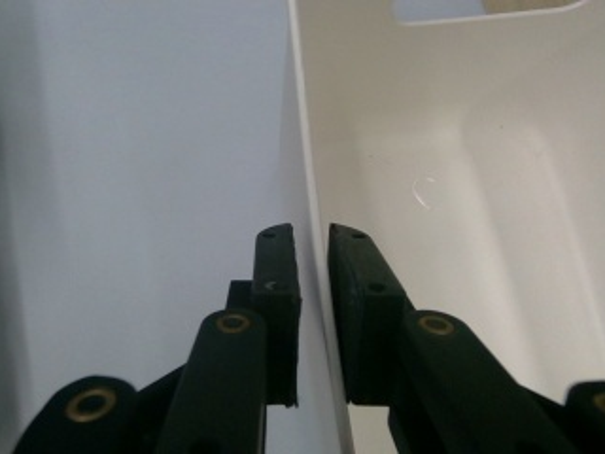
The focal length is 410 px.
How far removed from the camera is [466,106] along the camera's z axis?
0.230 meters

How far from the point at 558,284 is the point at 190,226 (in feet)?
0.663

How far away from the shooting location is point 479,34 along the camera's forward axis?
191 mm

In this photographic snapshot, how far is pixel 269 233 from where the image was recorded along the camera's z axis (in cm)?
10.6

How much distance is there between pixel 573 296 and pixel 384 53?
0.161 meters

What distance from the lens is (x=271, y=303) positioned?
2.95 inches

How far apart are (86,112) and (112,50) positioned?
4.4 cm

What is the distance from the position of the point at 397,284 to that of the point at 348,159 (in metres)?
0.167

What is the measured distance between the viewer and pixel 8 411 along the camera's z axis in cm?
19.9

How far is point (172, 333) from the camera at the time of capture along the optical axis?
0.710 feet

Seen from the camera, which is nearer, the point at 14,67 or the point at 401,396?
the point at 401,396

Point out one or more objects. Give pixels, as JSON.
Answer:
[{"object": "thin bin wall", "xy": [311, 190]}]

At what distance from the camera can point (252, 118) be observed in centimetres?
24.5

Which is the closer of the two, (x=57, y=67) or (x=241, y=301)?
(x=241, y=301)

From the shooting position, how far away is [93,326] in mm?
212

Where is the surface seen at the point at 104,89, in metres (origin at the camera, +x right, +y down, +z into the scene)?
(-0.120, -0.083, 0.238)

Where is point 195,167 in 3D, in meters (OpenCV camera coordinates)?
(-0.063, -0.035, 0.236)

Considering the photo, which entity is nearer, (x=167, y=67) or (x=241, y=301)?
(x=241, y=301)
